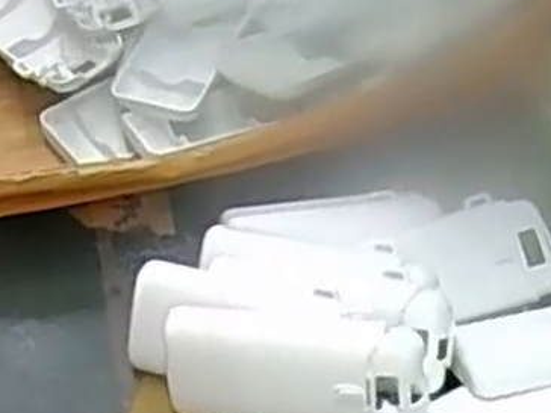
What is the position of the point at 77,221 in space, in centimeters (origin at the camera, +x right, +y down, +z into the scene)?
(-9.0, 0.7, 48.9)

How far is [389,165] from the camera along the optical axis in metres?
0.486

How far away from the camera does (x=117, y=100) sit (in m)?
0.487

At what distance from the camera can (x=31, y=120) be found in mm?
510

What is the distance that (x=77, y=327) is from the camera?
17.84 inches

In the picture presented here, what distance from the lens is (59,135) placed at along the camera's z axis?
0.508 metres

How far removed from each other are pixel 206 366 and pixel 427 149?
0.153m

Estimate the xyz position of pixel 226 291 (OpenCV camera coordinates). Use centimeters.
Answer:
(-1.9, 3.2, 42.2)

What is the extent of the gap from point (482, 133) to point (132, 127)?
157 mm

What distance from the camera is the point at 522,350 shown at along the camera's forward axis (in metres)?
0.435

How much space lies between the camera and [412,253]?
453 mm

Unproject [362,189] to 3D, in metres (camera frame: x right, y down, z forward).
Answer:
(0.037, -0.008, 0.478)

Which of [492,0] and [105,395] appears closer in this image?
[105,395]

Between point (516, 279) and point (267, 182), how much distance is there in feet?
0.358

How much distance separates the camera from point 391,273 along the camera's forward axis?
17.11 inches

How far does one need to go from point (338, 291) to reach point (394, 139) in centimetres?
9.9

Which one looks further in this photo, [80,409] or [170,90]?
[170,90]

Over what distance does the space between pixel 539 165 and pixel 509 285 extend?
0.070 meters

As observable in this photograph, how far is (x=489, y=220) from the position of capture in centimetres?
46.7

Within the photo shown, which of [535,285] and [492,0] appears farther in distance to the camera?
[492,0]

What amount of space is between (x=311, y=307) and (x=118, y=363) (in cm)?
8.6
